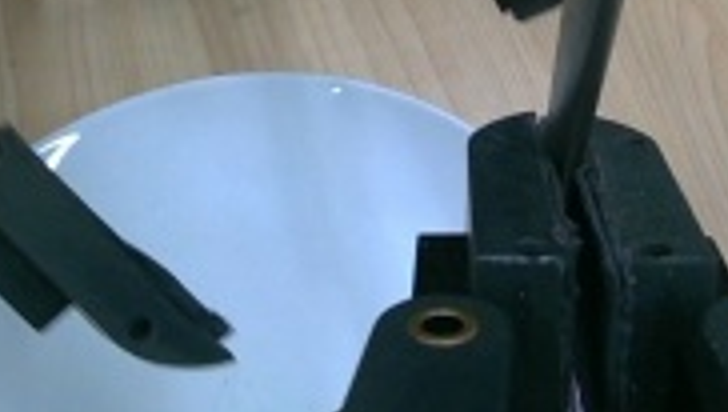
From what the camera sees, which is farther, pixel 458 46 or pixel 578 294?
pixel 458 46

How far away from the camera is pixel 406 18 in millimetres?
322

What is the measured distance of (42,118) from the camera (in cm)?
31.1

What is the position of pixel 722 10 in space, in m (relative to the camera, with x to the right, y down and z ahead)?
(0.138, -0.075, 0.315)

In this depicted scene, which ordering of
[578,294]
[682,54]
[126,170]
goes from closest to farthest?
[578,294] → [126,170] → [682,54]

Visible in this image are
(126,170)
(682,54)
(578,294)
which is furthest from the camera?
(682,54)

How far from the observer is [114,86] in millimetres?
315

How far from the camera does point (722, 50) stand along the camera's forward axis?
30.5 centimetres

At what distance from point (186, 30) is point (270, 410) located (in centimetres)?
14.9

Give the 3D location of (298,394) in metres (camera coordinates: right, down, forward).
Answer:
(-0.017, 0.052, 0.250)

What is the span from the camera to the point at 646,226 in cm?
8.0

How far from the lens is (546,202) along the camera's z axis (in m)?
0.09

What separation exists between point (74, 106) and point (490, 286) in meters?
0.26

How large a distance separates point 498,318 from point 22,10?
0.31 meters

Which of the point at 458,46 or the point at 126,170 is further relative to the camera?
the point at 458,46

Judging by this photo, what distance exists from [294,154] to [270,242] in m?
0.03

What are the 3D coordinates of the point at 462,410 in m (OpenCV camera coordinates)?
(0.007, 0.014, 0.063)

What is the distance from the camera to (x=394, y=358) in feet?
0.23

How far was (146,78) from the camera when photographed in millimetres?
316

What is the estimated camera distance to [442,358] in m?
0.07

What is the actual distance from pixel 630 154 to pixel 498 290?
2.7 centimetres
